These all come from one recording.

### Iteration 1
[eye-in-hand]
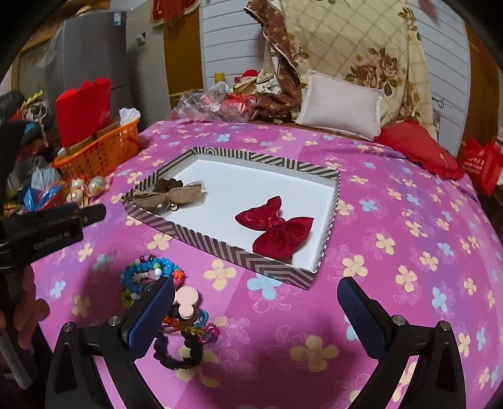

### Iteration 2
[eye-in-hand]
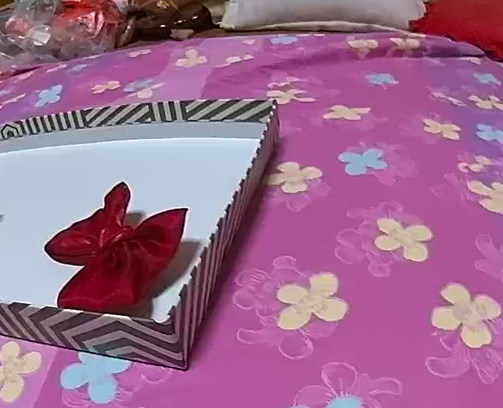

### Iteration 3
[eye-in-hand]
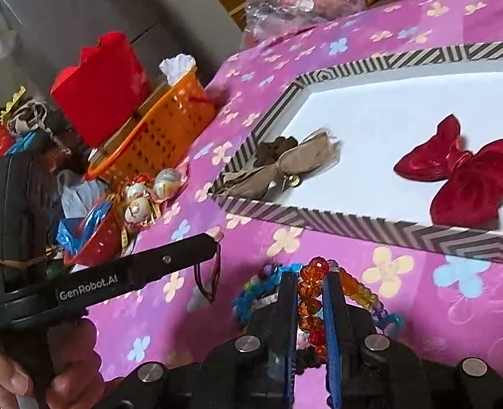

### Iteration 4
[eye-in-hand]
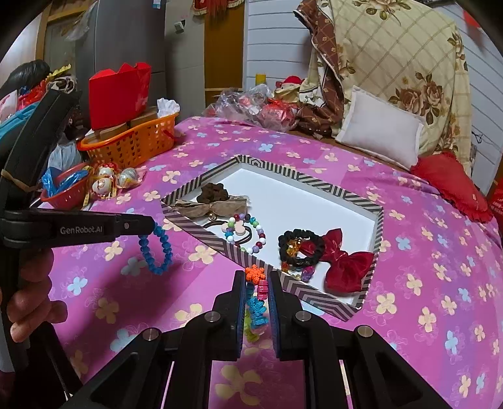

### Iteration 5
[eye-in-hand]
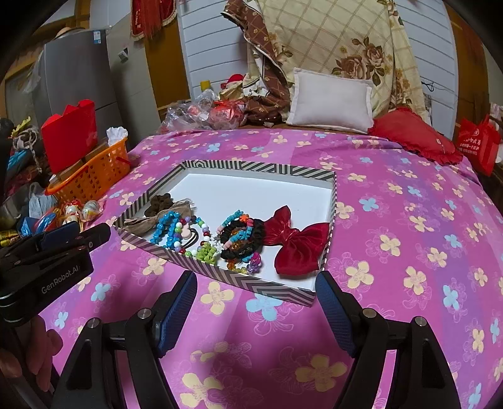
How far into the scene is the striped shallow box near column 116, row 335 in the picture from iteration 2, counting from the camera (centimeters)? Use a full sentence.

The striped shallow box near column 116, row 335 in the picture from iteration 2 sits 18.4 cm from the camera.

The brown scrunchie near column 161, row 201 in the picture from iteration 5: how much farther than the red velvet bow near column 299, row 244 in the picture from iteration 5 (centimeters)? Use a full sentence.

Along the depth axis, the brown scrunchie near column 161, row 201 in the picture from iteration 5 lies beyond the red velvet bow near column 299, row 244 in the picture from iteration 5 by 11.6 cm.

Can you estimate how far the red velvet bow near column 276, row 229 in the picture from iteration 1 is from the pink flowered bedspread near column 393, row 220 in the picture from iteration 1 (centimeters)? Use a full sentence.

The 3D distance between the pink flowered bedspread near column 393, row 220 in the picture from iteration 1 and the red velvet bow near column 276, row 229 in the picture from iteration 1 comes to 21.8 cm.

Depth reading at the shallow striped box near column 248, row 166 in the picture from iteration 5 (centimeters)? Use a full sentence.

The z-distance from the camera to the shallow striped box near column 248, row 166 in the picture from iteration 5 is 36.0 cm.

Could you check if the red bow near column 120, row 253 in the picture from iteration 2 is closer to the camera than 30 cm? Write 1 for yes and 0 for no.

1

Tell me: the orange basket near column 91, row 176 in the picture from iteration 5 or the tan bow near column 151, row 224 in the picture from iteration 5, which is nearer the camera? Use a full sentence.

Looking at the orange basket near column 91, row 176 in the picture from iteration 5 and the tan bow near column 151, row 224 in the picture from iteration 5, the camera sits closer to the tan bow.

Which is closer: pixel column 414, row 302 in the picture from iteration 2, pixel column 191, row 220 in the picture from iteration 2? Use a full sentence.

Pixel column 414, row 302 in the picture from iteration 2 and pixel column 191, row 220 in the picture from iteration 2 differ in depth, and the closer of them is pixel column 414, row 302 in the picture from iteration 2.

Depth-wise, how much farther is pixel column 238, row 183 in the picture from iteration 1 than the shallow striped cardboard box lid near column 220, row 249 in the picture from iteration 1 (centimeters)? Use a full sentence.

The depth of pixel column 238, row 183 in the picture from iteration 1 exceeds that of the shallow striped cardboard box lid near column 220, row 249 in the picture from iteration 1 by 13.9 cm.

